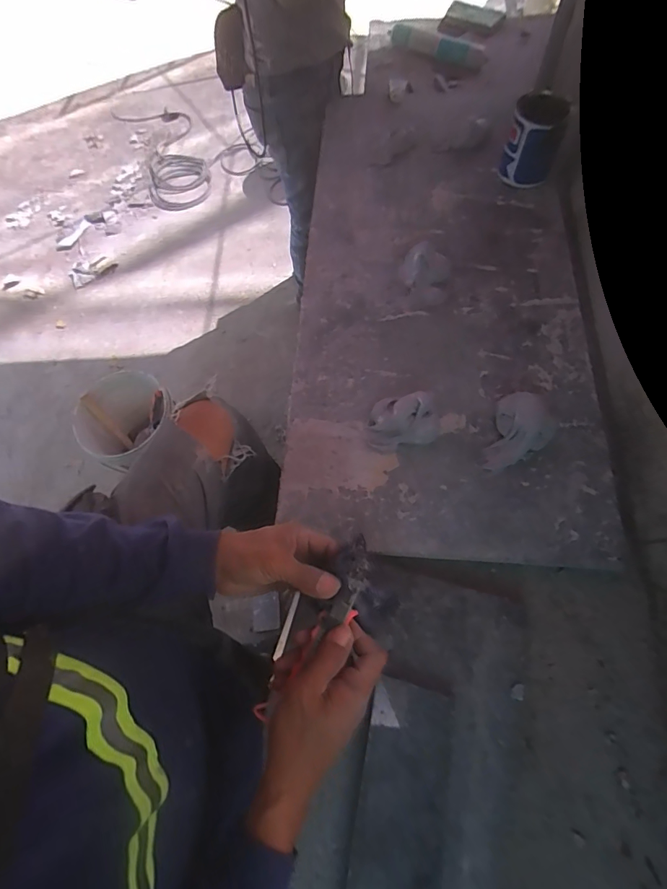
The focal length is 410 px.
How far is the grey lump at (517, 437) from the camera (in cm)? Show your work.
Opposite edges: (514, 392), (514, 464)
Real span ≈ 10.7 cm
Span in the image = 464 - 392 = 72 px
Distance = focal length · real span / span in the image = 410 · 10.7 / 72 = 60.9 cm
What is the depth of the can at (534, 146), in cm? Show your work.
Opposite edges: (548, 91), (519, 188)
Real span ≈ 20.0 cm
Span in the image = √((548 - 519)² + (188 - 91)²) = 101 px
Distance = focal length · real span / span in the image = 410 · 20.0 / 101 = 81.2 cm
